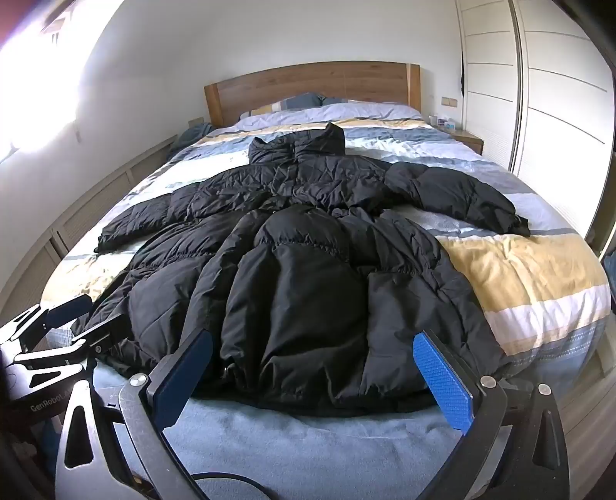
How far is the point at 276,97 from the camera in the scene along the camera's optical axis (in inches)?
69.17

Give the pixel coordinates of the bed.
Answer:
(520,269)

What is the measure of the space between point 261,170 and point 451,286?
22.89 inches

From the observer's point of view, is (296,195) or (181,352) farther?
(296,195)

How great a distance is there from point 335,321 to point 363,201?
0.260 m

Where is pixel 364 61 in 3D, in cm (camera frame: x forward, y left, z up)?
(152.7, -48.8, 179.5)

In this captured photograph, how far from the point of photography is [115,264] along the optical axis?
46.2 centimetres

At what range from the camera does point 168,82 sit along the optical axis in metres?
1.464

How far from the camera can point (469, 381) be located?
0.208 feet

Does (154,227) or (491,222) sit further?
(154,227)

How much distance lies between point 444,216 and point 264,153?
1.944 ft

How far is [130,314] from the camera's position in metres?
0.275

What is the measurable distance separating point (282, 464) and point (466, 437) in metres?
0.211

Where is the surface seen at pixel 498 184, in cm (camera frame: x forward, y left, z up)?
(54.5, -59.1, 24.5)

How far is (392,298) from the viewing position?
26.1 cm

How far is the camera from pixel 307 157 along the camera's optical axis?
67.5 cm

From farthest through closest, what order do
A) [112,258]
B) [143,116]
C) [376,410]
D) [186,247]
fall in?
[143,116] > [112,258] > [186,247] > [376,410]

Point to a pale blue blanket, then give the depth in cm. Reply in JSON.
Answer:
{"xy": [308, 442], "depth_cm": 19.0}

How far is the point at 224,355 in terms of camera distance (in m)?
0.208
